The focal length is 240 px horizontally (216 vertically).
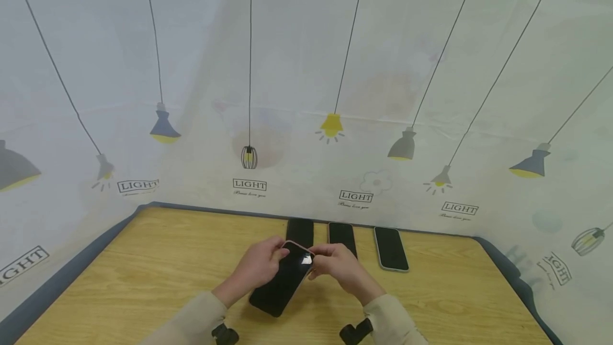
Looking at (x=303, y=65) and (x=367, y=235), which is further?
(x=367, y=235)

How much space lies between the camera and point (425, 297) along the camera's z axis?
1.781ft

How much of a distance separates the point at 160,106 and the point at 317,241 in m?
0.525

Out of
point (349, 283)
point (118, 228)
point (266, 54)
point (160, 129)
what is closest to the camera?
point (349, 283)

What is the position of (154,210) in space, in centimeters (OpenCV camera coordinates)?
(-45.0, 12.5, 71.6)

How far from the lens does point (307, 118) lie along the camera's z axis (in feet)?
1.805

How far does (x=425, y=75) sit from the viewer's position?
499 millimetres

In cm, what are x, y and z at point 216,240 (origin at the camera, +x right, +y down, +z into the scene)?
(-22.9, 19.3, 61.7)

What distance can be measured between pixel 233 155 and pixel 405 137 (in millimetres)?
426

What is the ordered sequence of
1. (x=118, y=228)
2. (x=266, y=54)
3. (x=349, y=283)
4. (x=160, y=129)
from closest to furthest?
(x=349, y=283)
(x=266, y=54)
(x=160, y=129)
(x=118, y=228)

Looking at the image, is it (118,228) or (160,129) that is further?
(118,228)

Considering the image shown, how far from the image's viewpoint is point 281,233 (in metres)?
0.657

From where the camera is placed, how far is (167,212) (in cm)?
71.0

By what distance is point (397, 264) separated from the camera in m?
0.601

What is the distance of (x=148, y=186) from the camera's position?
2.047 ft

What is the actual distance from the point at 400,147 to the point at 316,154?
0.679 ft

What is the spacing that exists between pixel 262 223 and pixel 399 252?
0.383 metres

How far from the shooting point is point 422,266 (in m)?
0.607

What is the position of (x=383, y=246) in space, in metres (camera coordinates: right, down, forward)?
(0.209, 0.220, 0.649)

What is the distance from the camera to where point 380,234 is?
0.685 meters

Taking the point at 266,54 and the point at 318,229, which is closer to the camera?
the point at 266,54

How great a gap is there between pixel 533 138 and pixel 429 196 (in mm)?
261

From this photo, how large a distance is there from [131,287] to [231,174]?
0.336 metres
